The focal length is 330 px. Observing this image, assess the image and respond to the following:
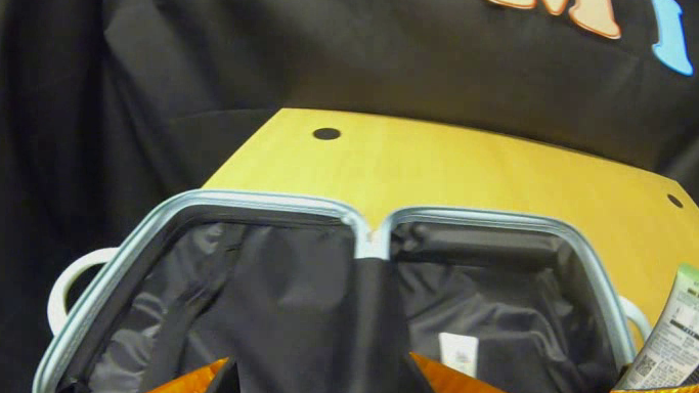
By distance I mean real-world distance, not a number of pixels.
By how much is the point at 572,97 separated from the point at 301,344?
719 millimetres

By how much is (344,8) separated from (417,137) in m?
0.322

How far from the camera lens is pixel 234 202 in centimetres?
32.6

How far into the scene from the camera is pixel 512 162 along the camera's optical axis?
571 mm

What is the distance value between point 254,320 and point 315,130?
492 millimetres

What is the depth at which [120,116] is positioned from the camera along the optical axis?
0.637 m

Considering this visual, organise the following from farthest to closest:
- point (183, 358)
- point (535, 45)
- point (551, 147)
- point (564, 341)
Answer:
point (551, 147), point (535, 45), point (564, 341), point (183, 358)

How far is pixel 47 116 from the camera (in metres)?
0.427

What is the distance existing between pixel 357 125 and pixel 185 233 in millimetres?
458

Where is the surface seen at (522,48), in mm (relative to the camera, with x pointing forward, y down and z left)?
(516, -335, -342)

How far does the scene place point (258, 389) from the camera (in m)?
0.182

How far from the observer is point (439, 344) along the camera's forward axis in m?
0.249

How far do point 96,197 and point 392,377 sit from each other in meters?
0.774

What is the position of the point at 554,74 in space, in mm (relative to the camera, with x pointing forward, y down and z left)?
(533, -294, -421)

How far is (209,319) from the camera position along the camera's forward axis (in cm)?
22.6

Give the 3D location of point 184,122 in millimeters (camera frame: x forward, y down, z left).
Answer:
(720, -219, 399)

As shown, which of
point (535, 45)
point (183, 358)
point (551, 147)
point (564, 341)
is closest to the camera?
point (183, 358)

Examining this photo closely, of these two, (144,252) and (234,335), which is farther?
(144,252)

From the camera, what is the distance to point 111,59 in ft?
1.836

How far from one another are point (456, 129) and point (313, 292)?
0.561 m

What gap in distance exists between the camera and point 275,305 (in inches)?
9.75

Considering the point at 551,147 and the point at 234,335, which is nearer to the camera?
the point at 234,335

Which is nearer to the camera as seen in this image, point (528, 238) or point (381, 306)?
point (381, 306)
